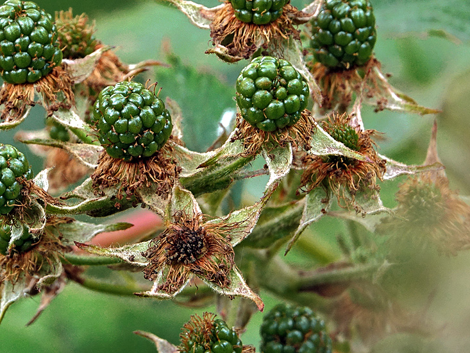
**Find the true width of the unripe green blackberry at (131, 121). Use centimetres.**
1.0 centimetres

